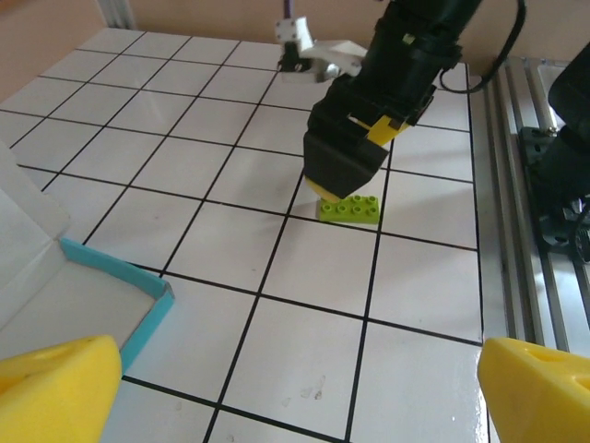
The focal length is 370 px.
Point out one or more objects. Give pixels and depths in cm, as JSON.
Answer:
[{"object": "yellow-green brick", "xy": [348, 209], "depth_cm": 39.2}]

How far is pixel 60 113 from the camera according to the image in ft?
1.786

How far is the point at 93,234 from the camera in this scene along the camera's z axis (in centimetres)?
39.3

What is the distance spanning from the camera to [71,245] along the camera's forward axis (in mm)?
352

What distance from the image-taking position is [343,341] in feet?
1.018

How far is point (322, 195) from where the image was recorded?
301mm

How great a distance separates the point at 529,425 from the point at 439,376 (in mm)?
238

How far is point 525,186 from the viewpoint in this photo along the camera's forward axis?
0.415 metres

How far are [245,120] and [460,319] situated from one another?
372 mm

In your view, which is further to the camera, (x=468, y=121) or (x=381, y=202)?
(x=468, y=121)

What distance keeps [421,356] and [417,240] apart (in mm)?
123

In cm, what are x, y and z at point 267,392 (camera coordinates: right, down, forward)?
(-2.0, 13.3, 28.6)

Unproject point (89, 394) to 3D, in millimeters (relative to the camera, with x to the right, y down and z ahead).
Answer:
(-46, 39, 81)

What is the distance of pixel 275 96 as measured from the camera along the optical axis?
55.4cm

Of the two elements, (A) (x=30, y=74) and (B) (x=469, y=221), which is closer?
(B) (x=469, y=221)

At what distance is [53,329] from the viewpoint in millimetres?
325

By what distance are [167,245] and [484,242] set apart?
1.077 ft

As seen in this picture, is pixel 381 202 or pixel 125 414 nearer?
pixel 125 414
